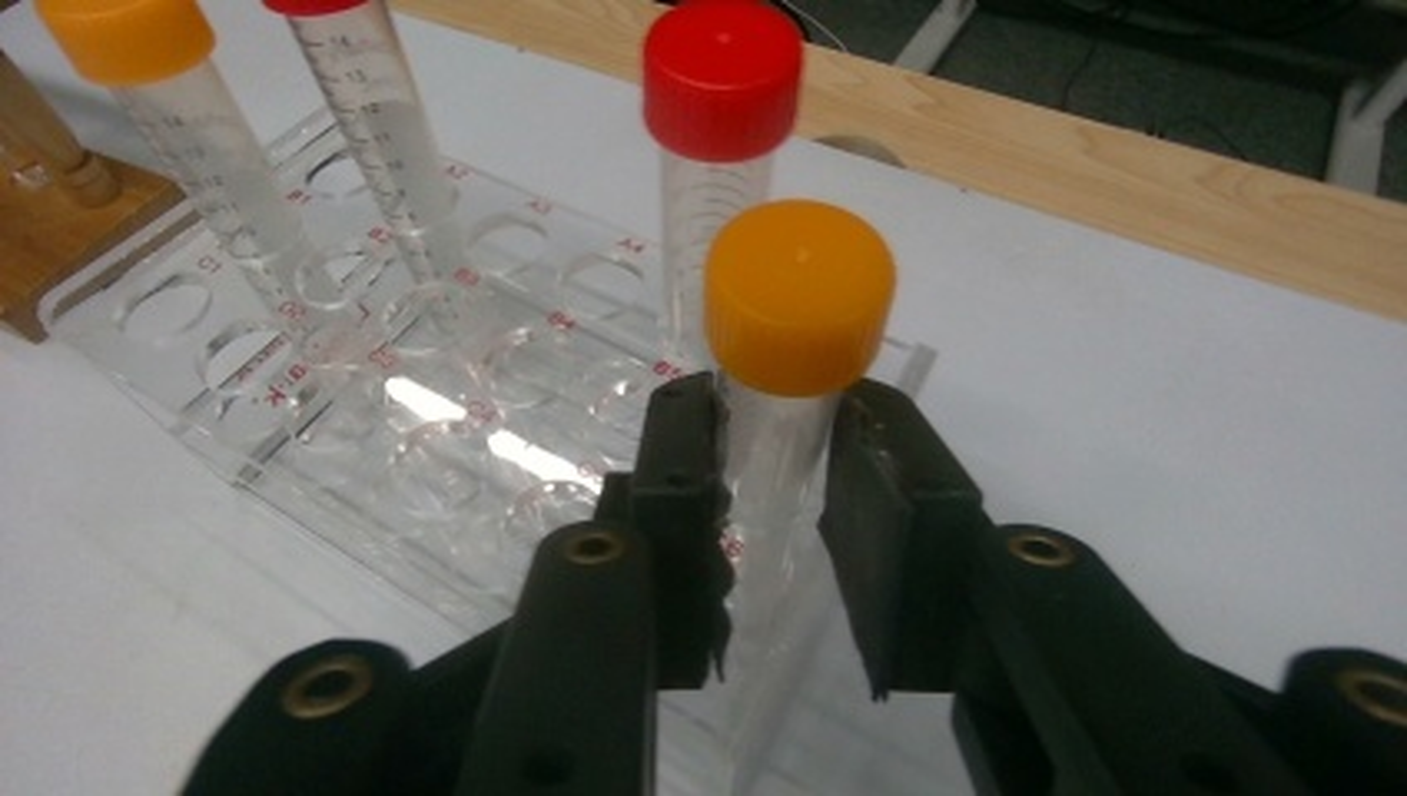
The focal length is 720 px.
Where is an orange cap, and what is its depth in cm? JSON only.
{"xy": [798, 273], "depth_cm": 6.2}
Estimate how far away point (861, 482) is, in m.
0.085
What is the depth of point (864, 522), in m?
0.084
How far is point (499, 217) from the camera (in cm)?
15.6
